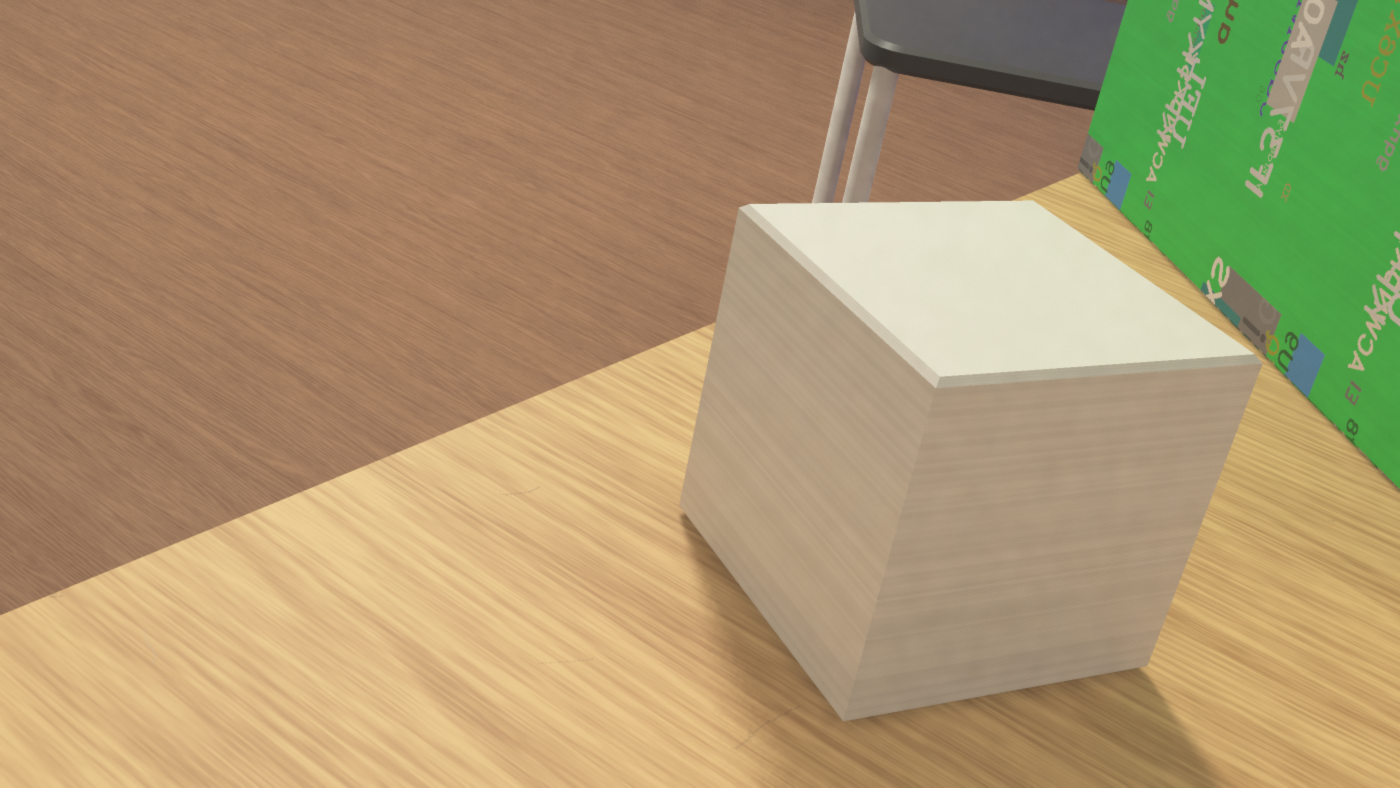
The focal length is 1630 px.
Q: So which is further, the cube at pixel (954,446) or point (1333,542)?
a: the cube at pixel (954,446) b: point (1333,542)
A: b
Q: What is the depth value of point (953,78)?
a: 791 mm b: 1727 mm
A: b
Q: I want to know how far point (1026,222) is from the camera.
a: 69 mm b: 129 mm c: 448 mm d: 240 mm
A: d
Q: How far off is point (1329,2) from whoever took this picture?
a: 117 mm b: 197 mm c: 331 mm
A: c
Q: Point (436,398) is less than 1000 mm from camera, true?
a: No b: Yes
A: a
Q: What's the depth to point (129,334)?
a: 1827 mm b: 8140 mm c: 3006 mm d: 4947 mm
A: a
